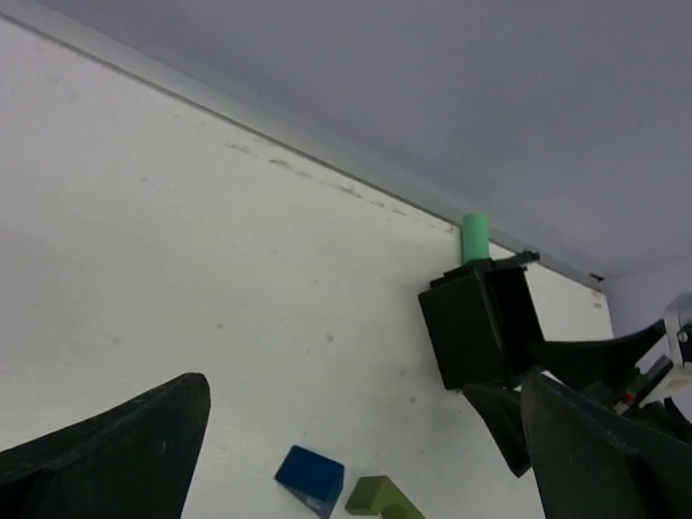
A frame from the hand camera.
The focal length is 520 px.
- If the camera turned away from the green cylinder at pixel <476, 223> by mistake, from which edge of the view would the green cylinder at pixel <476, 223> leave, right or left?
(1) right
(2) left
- 1
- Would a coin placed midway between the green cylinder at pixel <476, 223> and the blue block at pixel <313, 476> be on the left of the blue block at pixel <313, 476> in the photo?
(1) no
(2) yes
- 1
